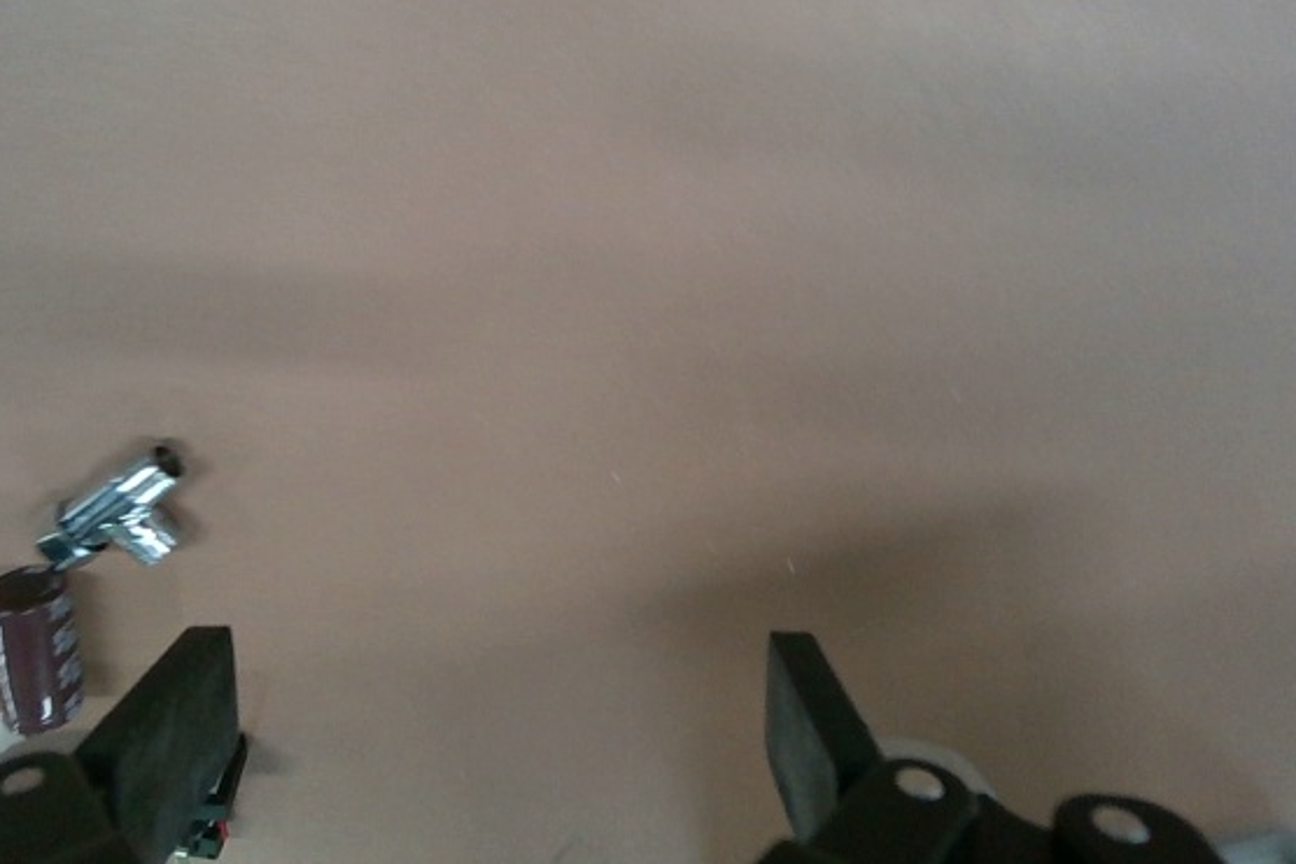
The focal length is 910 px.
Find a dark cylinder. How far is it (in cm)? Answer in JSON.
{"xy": [29, 606], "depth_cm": 34.5}
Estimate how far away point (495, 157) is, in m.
0.311
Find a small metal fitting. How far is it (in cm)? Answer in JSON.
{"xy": [117, 513], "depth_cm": 33.5}
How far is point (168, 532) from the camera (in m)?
0.346
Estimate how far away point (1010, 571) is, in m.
0.380
